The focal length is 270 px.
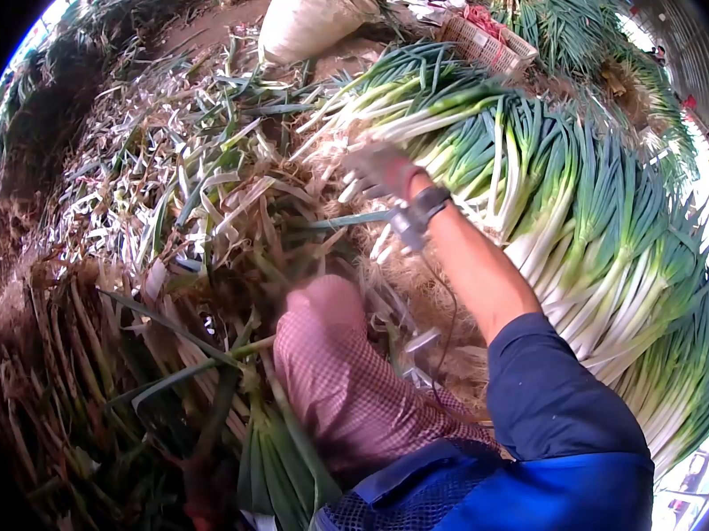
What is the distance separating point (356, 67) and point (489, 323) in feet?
4.262

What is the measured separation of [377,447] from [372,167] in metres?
0.430

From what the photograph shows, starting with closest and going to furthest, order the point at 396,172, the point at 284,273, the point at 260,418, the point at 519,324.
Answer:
the point at 519,324 < the point at 396,172 < the point at 260,418 < the point at 284,273

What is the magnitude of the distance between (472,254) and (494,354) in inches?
4.53

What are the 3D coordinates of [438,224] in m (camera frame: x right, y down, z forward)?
(0.107, -0.052, 0.330)

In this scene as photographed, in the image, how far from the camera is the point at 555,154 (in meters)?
0.583

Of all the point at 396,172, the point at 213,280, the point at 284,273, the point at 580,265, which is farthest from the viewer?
the point at 284,273

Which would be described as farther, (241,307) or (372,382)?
(241,307)

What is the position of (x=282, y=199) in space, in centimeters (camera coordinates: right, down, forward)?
(-22.0, -20.0, 78.7)

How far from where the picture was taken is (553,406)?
14.5 centimetres

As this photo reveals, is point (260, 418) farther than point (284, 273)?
No

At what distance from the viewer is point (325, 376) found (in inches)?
13.61

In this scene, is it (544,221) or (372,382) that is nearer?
(372,382)

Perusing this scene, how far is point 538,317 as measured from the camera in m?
0.235

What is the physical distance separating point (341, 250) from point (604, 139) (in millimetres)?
919

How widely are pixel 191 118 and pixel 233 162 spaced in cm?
41.4

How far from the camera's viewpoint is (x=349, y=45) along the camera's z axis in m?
1.023

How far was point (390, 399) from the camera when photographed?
14.62 inches

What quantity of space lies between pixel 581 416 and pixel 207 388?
0.572m

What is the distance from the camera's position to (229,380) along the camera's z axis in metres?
0.461

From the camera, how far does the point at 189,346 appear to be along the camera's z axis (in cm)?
45.6

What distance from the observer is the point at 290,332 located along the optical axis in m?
0.354

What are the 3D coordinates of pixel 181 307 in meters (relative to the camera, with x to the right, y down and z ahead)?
(-0.367, 0.087, 0.483)
